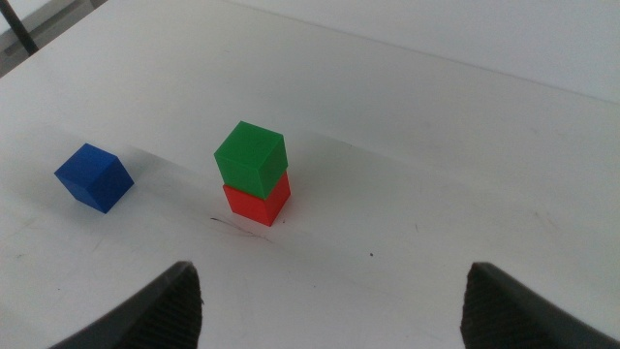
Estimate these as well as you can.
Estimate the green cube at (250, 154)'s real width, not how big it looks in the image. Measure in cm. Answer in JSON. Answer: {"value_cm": 6.9}
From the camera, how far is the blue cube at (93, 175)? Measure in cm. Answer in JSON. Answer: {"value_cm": 47.7}
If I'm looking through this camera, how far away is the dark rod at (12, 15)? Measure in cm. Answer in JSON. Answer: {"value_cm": 70.3}
